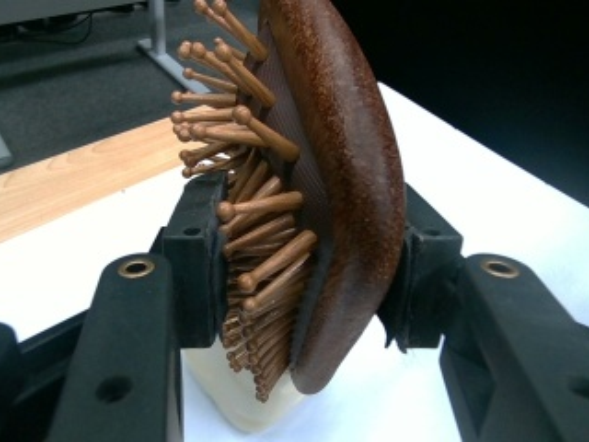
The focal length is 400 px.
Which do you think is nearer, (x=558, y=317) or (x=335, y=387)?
(x=558, y=317)

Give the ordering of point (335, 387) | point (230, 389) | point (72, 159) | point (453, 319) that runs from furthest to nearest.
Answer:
point (72, 159)
point (335, 387)
point (230, 389)
point (453, 319)

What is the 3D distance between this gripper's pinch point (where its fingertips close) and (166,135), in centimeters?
38.1

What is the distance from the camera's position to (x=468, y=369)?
79 mm

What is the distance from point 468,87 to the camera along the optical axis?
29.34 inches

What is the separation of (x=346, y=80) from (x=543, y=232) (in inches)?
17.56

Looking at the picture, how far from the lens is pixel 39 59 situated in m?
1.626

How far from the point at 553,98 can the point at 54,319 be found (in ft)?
2.413

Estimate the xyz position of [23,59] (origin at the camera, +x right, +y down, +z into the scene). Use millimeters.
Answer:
(-1148, -682, 1602)

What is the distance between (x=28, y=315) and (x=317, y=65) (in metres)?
0.288

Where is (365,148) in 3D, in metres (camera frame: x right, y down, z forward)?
(0.012, -0.013, 0.072)

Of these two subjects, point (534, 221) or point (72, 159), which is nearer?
point (72, 159)

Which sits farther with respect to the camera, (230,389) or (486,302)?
(230,389)

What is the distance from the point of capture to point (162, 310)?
0.062 metres

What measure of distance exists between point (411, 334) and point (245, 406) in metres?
0.160

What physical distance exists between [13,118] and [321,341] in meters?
1.663

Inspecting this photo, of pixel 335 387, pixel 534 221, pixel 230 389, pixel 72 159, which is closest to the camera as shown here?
pixel 230 389

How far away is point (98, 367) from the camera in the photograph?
0.167ft

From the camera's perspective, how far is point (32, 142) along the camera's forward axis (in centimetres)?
129.8

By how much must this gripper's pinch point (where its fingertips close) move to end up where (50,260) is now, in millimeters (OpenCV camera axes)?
(-188, 35, 190)

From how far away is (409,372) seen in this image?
0.987ft

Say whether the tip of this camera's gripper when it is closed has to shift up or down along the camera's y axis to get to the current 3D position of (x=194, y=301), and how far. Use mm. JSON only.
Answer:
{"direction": "down", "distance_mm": 21}

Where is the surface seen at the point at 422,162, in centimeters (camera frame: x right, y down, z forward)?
(14.9, -6.8, 48.1)

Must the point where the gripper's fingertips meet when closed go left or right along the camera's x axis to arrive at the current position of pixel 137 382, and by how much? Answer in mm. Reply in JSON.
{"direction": "left", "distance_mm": 17}

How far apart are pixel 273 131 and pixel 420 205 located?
39 mm

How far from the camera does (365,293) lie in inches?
3.18

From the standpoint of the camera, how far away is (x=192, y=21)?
2.122 m
